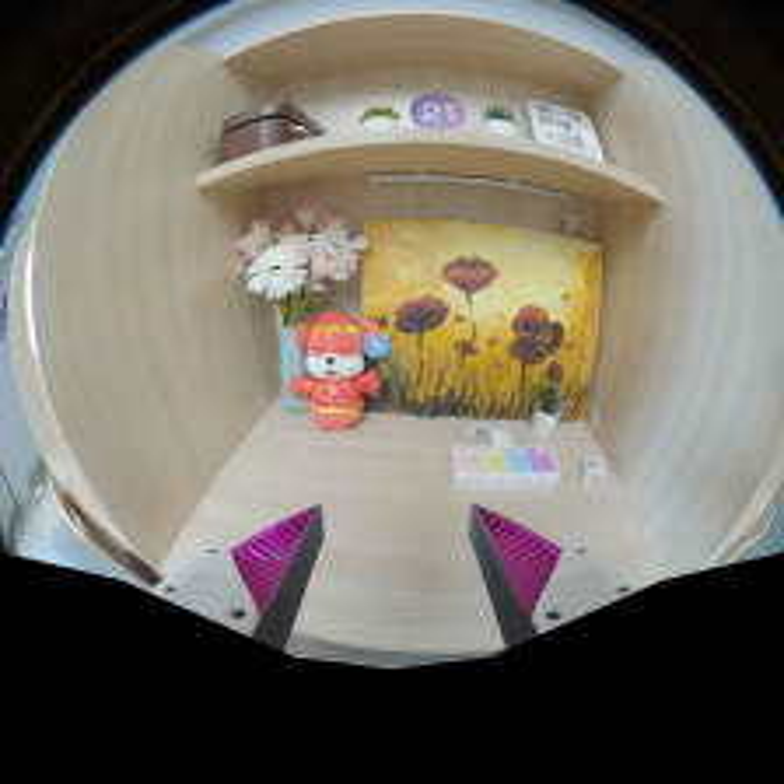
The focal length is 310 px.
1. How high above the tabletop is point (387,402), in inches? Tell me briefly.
Its height is 1.2 inches.
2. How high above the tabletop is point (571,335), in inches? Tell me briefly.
Its height is 7.7 inches.
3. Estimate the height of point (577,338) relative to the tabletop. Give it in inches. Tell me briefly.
It's 7.5 inches up.
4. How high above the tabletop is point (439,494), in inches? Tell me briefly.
It's 0.0 inches up.
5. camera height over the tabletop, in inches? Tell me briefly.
The camera is at 14.6 inches.
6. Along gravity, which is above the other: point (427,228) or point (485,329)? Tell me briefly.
It's point (427,228).
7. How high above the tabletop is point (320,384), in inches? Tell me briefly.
It's 4.0 inches up.
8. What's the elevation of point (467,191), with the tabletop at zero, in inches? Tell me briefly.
Its height is 18.5 inches.
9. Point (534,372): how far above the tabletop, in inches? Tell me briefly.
Its height is 4.4 inches.
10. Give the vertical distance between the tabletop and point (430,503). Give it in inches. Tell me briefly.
It's 0.0 inches up.
